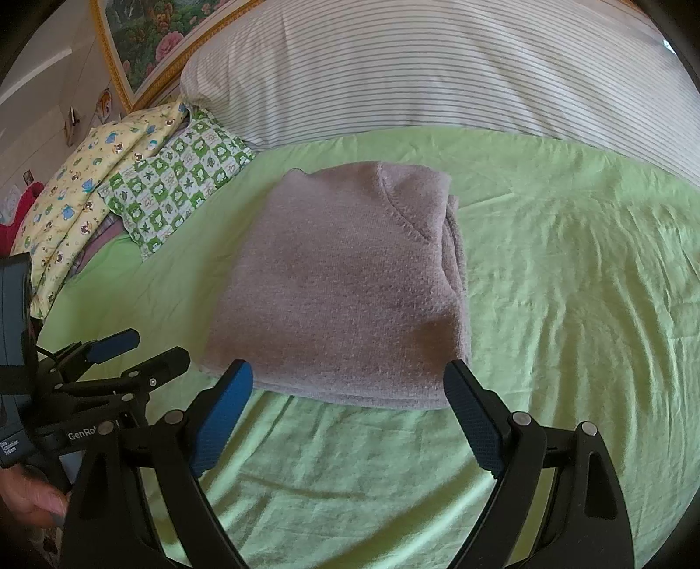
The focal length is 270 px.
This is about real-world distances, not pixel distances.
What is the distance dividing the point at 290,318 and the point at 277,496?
14.1 centimetres

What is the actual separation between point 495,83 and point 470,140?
4.33 inches

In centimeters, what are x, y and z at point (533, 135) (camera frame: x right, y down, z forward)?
(29.5, -24.6, 30.0)

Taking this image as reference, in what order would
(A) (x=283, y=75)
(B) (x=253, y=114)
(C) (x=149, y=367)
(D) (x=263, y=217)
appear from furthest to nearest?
1. (B) (x=253, y=114)
2. (A) (x=283, y=75)
3. (D) (x=263, y=217)
4. (C) (x=149, y=367)

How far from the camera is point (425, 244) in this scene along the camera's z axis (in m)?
0.196

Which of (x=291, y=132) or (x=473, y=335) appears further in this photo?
(x=291, y=132)

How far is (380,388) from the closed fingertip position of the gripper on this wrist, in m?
0.037

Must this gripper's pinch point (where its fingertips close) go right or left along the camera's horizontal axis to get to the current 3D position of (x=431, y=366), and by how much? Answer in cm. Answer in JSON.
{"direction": "right", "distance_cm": 4.7}

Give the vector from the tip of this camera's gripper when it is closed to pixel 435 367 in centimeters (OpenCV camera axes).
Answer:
(4.9, 0.9, 1.6)

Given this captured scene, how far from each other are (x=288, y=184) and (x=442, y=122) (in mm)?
270

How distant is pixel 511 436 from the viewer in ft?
0.205

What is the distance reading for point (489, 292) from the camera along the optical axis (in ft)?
0.730

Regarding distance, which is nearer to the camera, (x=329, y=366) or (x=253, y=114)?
(x=329, y=366)

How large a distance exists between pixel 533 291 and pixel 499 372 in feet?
0.306

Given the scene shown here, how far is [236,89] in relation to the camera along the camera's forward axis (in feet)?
1.311

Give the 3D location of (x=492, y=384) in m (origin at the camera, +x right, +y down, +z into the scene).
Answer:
(0.108, 0.071, 0.172)

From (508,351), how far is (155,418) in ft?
1.155

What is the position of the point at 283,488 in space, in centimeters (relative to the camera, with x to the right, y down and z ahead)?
(-4.9, 14.6, 15.3)

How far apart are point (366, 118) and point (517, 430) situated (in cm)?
48.7

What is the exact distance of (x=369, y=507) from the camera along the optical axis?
0.135m

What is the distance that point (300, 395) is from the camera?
19.5cm

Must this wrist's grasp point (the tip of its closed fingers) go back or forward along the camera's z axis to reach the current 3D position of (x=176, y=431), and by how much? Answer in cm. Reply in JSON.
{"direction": "back", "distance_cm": 6.7}

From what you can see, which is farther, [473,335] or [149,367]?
[473,335]

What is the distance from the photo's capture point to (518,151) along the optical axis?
0.304 m

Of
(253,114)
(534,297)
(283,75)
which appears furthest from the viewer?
(253,114)

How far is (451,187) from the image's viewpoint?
317 mm

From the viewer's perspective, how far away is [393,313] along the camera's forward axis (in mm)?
179
